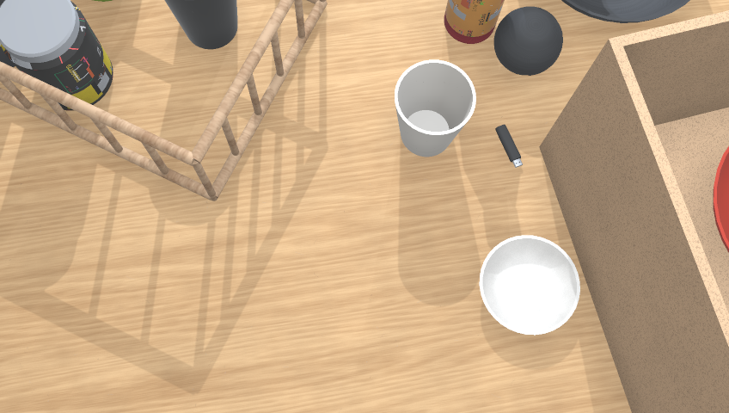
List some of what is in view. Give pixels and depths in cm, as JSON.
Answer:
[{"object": "ball", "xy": [528, 40], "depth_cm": 76.0}, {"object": "cup", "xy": [432, 105], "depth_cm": 79.2}]

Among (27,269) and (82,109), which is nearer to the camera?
(82,109)

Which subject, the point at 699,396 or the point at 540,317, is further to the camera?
the point at 540,317

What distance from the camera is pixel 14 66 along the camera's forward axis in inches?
31.84

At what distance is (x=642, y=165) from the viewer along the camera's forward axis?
582 millimetres

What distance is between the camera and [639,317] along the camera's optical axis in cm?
65.6

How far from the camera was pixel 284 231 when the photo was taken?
2.514 ft

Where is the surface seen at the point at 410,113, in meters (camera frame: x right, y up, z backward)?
(0.045, 0.092, -0.794)

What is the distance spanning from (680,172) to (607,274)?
0.527 ft

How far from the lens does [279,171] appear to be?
78.3cm

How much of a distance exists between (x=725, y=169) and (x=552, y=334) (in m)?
0.22

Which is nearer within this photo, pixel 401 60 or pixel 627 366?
pixel 627 366

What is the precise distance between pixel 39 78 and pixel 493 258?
0.44 meters

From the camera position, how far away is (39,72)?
2.330 feet

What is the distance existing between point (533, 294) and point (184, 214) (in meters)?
0.34

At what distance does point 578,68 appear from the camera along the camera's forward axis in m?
0.82

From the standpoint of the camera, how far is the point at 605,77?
60.7 cm

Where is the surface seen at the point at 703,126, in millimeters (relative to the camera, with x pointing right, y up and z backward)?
(338, 79, -804)
